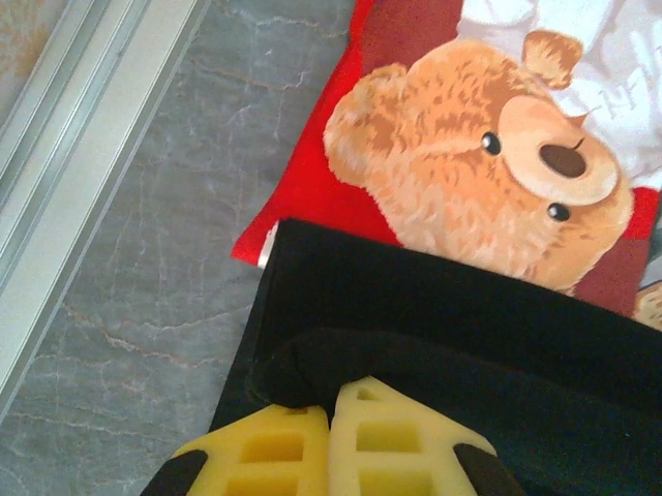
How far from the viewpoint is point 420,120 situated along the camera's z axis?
156 mm

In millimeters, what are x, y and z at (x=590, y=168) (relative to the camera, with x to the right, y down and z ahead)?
(106, -32, 162)

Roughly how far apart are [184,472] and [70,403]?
15.8 centimetres

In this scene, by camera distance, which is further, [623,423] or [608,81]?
[608,81]

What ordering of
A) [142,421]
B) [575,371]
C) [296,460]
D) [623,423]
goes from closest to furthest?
1. [296,460]
2. [623,423]
3. [575,371]
4. [142,421]

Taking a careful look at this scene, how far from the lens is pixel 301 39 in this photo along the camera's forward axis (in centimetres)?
20.1

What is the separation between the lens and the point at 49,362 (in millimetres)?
183

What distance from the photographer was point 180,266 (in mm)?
190

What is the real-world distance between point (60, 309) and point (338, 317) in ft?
0.43

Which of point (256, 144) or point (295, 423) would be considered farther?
point (256, 144)

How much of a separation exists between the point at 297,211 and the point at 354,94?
53 mm

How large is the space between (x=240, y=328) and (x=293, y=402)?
0.377 feet

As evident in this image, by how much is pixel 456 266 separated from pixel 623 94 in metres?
0.11

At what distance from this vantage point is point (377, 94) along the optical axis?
16.0 cm

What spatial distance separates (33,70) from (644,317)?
33.2cm

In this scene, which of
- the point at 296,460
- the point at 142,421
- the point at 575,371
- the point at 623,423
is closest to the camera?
the point at 296,460

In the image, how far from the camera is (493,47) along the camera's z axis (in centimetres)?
16.4

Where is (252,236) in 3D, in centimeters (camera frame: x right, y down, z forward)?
(-3.0, -0.5, 16.8)

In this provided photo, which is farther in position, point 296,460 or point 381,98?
point 381,98

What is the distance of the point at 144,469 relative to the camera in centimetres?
18.3

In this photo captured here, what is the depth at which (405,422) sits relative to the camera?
0.235 feet

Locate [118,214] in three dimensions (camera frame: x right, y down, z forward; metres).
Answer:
(-0.097, -0.016, 0.190)

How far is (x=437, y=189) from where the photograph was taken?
0.15 m
